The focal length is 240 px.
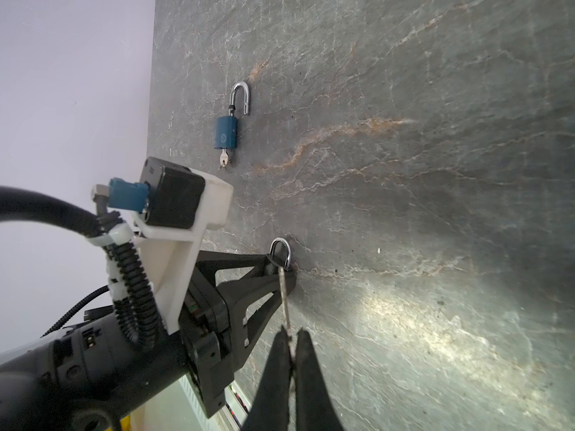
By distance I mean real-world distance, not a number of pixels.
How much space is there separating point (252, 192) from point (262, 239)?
5.2 centimetres

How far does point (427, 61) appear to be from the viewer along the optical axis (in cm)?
14.2

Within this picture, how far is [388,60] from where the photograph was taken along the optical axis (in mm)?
159

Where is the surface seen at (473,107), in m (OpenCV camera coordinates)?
(0.100, -0.055, 0.127)

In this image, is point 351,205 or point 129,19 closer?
point 351,205

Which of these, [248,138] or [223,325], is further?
[248,138]

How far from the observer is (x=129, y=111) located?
0.57 metres

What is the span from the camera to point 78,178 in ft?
1.78

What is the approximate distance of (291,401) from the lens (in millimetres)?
206

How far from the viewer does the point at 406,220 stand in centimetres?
15.4

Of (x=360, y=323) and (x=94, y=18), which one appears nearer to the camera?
(x=360, y=323)

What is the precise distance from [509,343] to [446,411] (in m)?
0.06

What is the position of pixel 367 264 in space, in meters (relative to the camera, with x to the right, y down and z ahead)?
(0.058, 0.033, 0.175)

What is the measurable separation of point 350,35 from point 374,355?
221 mm

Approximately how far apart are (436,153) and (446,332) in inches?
3.84

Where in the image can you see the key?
(284, 295)

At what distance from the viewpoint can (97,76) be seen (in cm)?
52.1

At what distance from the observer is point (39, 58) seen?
465 millimetres
